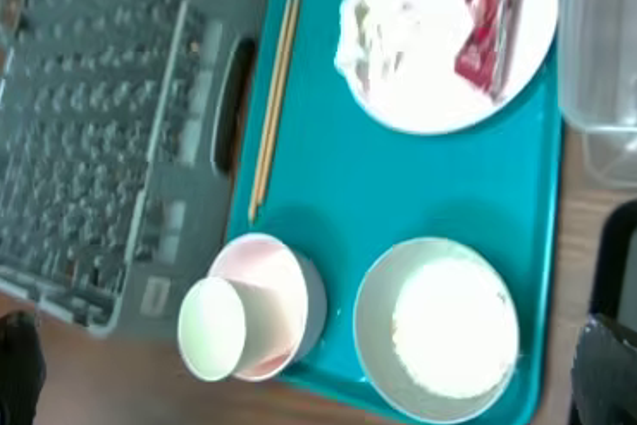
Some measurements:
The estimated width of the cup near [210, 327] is 0.088m.
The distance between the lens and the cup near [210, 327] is 0.439m.
